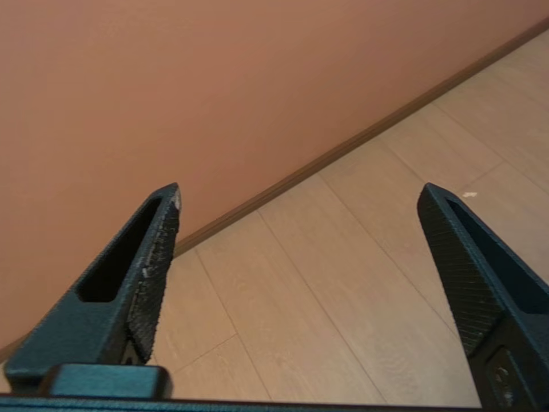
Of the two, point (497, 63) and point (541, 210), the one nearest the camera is point (541, 210).
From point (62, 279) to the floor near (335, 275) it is 67.2 cm.
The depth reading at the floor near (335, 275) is 90.9 cm.
